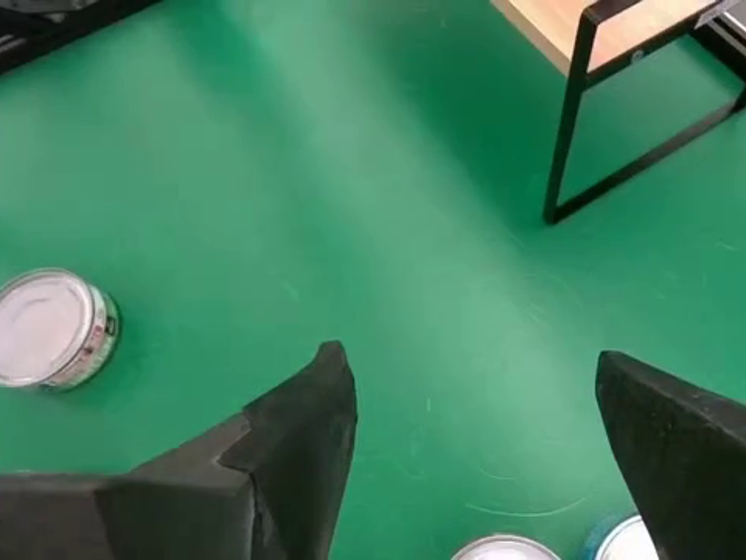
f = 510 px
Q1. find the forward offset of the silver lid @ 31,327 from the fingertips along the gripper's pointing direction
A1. 0.217 metres.

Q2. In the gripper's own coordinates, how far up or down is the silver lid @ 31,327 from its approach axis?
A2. Down by 0.095 metres.

